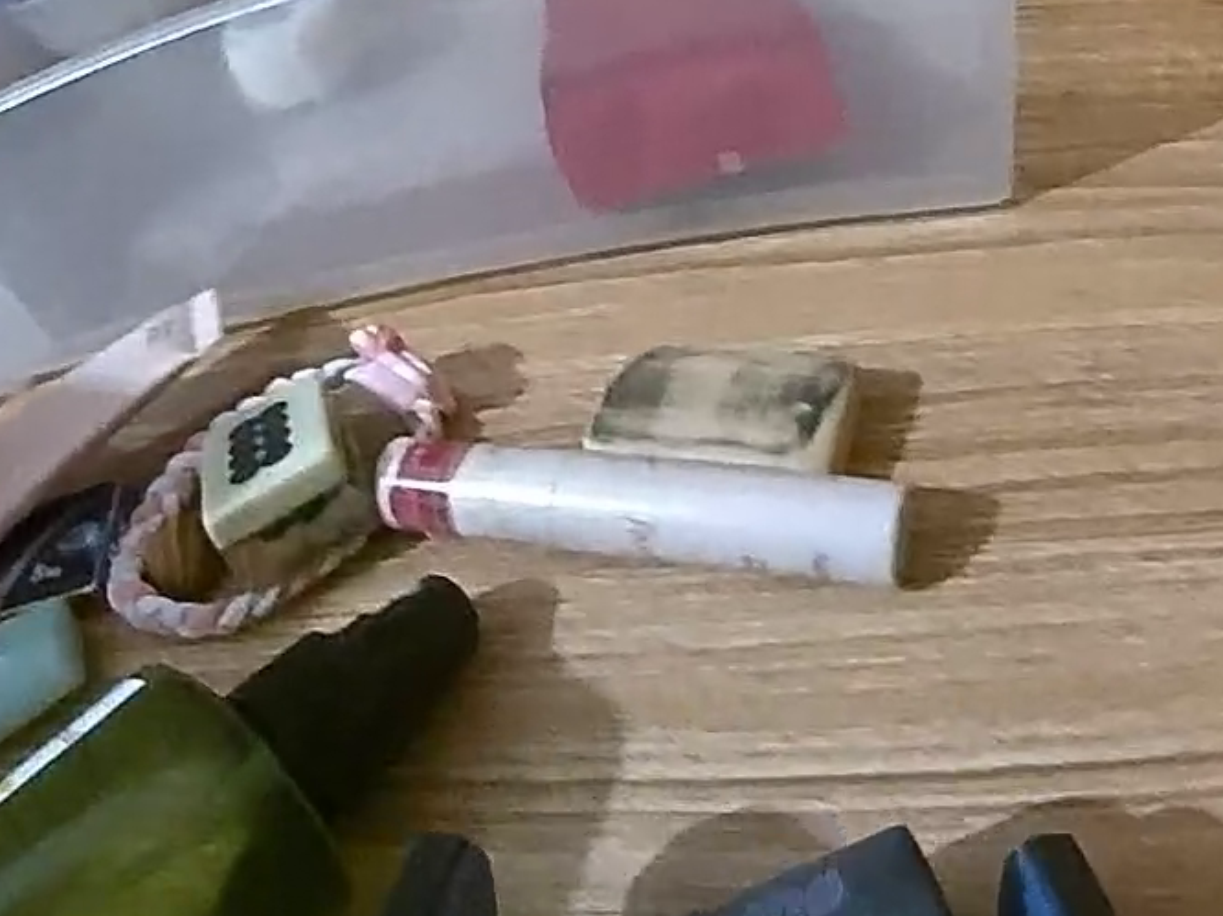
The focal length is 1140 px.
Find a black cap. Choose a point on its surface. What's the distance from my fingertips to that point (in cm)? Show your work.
Where the fingertips would meet: at (747, 896), depth: about 12.9 cm
Black cap: at (355, 694), depth: about 14.4 cm
Ahead = object depth - fingertip depth = 14.4 - 12.9 = 1.5 cm
Right of the fingertips: about -5.2 cm
Down from the fingertips: about -2.2 cm
Total distance = sqrt(ahead^2 + right^2 + down^2) = sqrt(1.5^2 + (-5.2)^2 + (-2.2)^2) = 5.8 cm
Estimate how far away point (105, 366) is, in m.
0.20
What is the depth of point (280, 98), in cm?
18.0
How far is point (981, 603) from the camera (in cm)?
15.7
